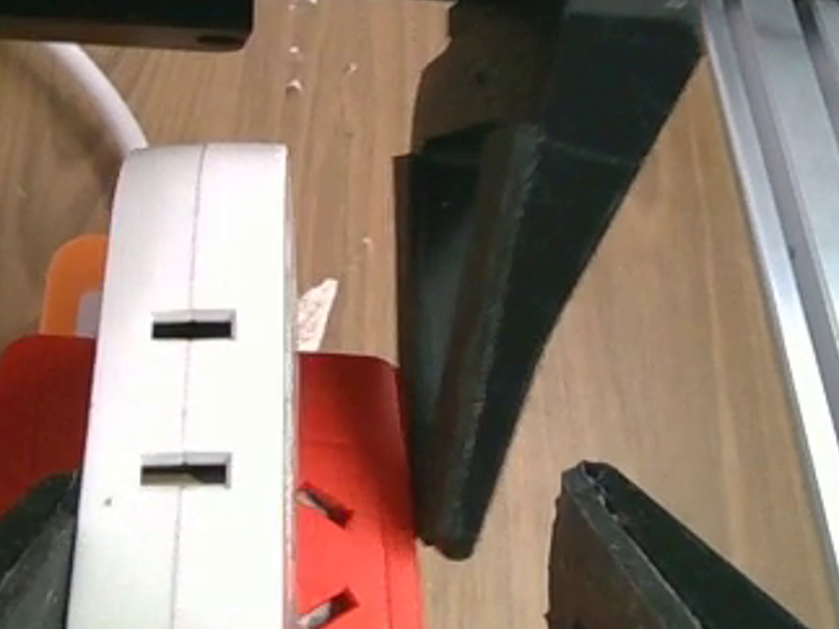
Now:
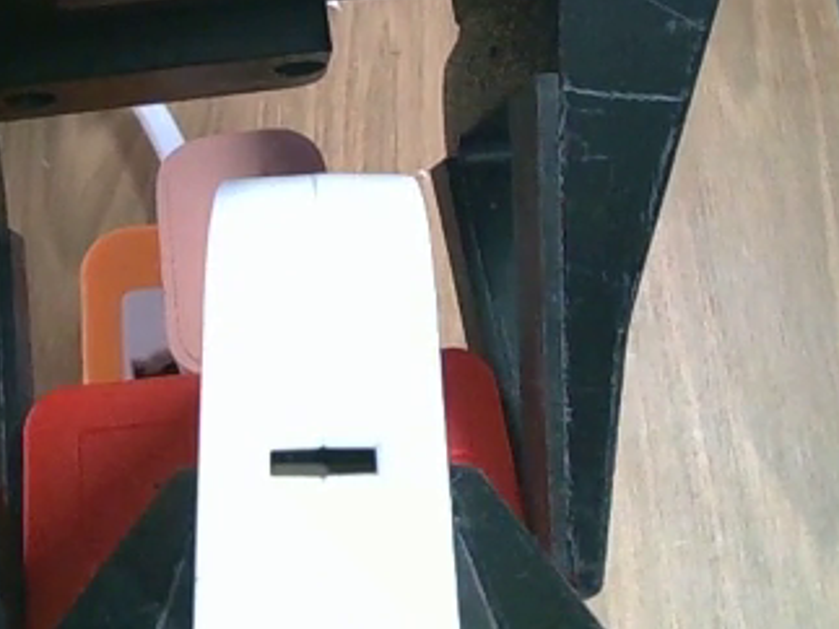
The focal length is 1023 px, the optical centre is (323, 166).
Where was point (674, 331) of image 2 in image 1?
[580, 402]
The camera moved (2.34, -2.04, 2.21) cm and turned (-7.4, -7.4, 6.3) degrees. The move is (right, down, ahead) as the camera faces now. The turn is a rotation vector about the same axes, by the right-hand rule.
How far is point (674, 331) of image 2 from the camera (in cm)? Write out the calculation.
Match in image 1: (580, 402)
Lens distortion: small
Corrected for the turn = (580, 402) rotated by (7.4, 7.4, -6.3) degrees = (737, 236)
Disparity in y = 236 - 331 = -95 px
Pixels from centre = 236 - 166 = 70 px
Depth = (focal length * move down - pixels from centre * move ahead) / disparity = (1023 * (-2.04) - 70 * 2.21) / (-95) = (-2086.92 - 154.7) / (-95) = -2241.62 / (-95) = 23.6 cm
